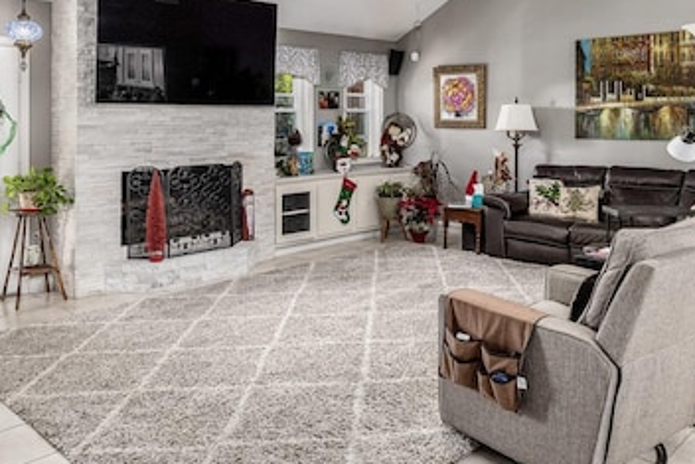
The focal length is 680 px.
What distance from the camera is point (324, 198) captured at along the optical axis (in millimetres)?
7287

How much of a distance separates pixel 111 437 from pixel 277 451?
29.5 inches

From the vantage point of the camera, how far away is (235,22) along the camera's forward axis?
19.7 feet

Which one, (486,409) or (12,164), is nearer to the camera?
(486,409)

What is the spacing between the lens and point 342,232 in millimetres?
7520

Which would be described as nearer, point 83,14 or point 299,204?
point 83,14

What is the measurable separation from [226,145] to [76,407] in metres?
3.25

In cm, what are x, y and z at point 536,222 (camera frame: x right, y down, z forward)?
(180, -10, 650)

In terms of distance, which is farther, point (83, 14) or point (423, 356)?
point (83, 14)

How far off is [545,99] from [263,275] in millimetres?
3571

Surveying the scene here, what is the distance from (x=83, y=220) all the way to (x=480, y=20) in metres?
4.85

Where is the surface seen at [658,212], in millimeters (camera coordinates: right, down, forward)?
(2720, -181, 5967)

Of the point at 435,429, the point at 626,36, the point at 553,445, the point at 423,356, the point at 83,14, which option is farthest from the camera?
the point at 626,36

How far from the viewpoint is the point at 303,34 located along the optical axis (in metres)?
7.36

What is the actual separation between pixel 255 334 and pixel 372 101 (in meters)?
4.71

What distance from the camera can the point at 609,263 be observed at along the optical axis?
2527 millimetres

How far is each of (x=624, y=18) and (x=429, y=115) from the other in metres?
2.54

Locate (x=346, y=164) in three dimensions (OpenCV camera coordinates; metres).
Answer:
(-0.01, -0.75, 7.46)

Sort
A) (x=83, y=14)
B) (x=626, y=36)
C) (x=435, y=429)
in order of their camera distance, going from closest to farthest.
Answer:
(x=435, y=429)
(x=83, y=14)
(x=626, y=36)

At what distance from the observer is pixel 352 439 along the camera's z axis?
118 inches

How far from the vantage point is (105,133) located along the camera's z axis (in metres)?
5.26

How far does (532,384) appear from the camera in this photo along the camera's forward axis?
99.4 inches

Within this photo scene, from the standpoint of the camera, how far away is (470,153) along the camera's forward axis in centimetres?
795
